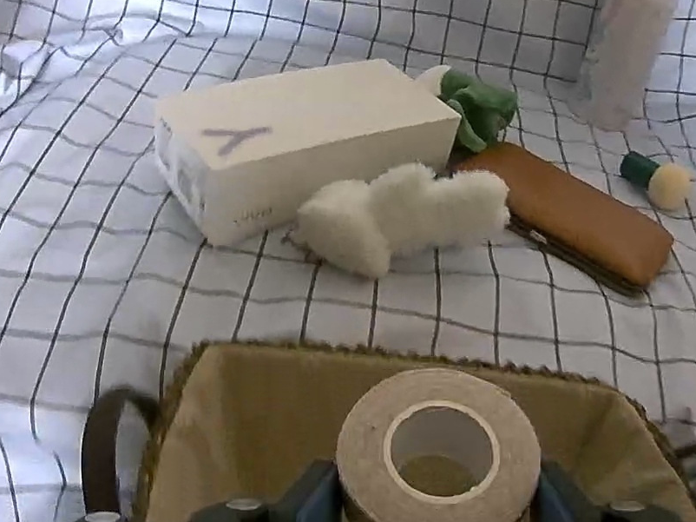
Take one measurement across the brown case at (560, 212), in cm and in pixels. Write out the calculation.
Real span ≈ 15.0 cm
Edges: (467, 160), (661, 269)
Span in pixels = √((661 − 467)² + (269 − 160)²) = 223 px
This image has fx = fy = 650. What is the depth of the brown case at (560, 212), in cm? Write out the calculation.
Distance from the camera = focal length × real span / span in pixels = 650 × 15.0 / 223 = 43.7 cm
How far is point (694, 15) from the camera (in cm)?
54.6
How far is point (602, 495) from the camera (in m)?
0.32
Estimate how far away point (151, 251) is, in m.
0.34
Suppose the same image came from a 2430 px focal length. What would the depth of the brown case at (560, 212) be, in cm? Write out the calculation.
Distance from the camera = focal length × real span / span in pixels = 2430 × 15.0 / 223 = 163.5 cm
